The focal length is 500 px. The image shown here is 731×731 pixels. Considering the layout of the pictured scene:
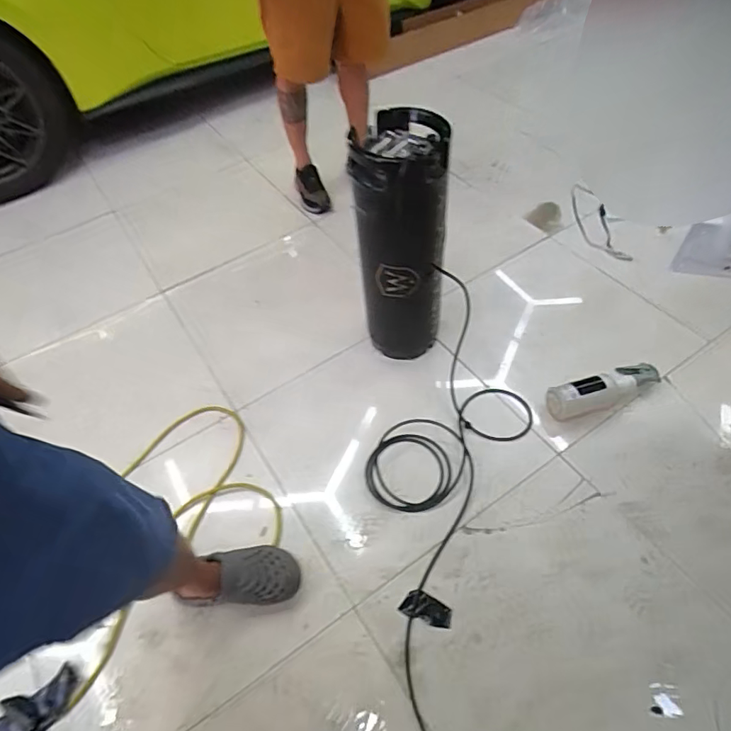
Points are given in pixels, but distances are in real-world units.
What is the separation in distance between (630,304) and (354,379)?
796mm

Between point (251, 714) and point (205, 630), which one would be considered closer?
point (251, 714)

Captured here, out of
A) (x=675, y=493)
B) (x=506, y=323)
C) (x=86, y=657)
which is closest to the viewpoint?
(x=86, y=657)

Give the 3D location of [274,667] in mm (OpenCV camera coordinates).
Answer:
(-183, 608, 1002)

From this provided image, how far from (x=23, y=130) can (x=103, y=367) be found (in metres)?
1.468

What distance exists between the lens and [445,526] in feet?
3.756

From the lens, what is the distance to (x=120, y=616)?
105.8 cm

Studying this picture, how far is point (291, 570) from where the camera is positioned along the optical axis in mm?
1064

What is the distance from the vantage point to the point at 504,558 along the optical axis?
110.2cm

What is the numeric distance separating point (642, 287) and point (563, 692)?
1001mm

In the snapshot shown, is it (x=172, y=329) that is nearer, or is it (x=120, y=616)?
(x=120, y=616)

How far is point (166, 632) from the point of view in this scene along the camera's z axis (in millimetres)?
1050

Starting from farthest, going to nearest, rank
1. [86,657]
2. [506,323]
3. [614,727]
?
[506,323] > [86,657] > [614,727]

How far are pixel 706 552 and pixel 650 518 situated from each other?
0.121 metres

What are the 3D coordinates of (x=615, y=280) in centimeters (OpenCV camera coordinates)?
(68.4, -23.2, 136.4)

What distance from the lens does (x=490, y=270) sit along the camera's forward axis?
158.9 centimetres

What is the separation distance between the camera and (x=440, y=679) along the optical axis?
0.956 m

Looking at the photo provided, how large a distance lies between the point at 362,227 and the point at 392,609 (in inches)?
33.73

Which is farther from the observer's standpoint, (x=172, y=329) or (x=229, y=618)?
(x=172, y=329)

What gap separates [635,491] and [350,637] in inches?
28.59

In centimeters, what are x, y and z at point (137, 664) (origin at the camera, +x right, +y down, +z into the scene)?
(-46.4, 61.0, 101.5)

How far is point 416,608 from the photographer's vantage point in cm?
104.5

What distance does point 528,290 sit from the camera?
1475 millimetres
